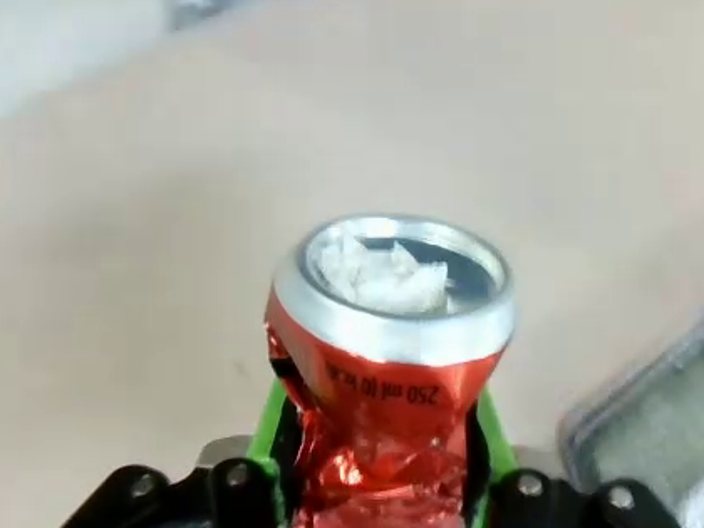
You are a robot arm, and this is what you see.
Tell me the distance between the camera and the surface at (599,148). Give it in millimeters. 349
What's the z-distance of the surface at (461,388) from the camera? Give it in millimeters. 113
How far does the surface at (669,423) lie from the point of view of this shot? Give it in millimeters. 344
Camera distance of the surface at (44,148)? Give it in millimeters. 267
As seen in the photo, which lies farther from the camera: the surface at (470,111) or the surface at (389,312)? surface at (470,111)
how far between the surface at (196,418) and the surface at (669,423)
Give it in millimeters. 289
